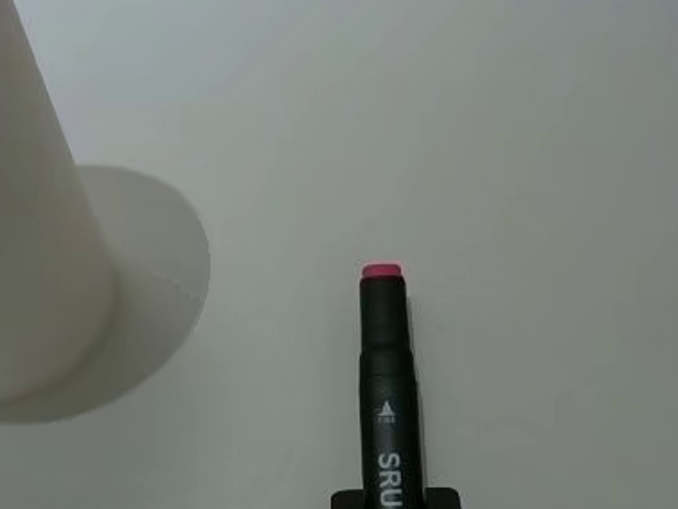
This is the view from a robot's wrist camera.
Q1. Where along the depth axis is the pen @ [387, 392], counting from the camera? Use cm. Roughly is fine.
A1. 17

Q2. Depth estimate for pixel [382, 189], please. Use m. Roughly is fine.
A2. 0.25

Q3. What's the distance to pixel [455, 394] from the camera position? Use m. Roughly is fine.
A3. 0.20

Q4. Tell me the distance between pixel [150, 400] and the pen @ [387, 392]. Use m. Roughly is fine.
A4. 0.08

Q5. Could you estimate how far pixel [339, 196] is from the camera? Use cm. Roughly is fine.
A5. 25

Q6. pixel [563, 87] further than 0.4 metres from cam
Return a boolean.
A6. false

